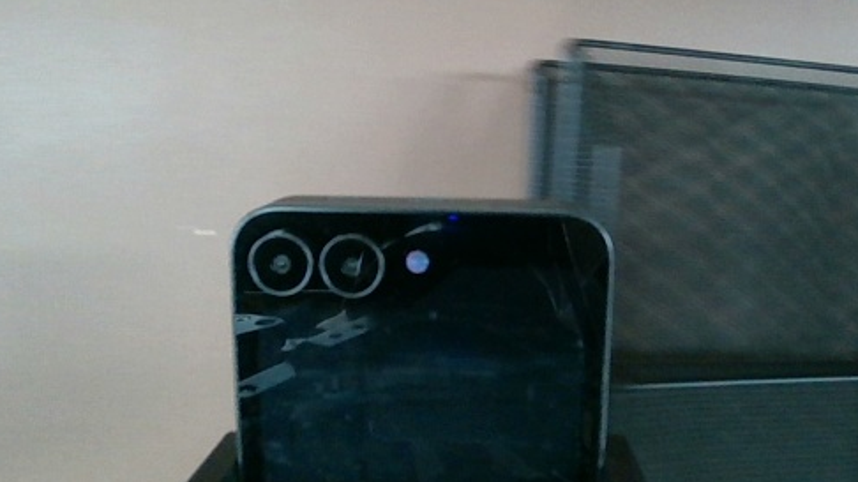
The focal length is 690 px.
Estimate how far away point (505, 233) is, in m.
0.128
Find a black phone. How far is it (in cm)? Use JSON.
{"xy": [422, 341], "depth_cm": 13.0}
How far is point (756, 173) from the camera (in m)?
0.406
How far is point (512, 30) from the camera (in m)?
0.378
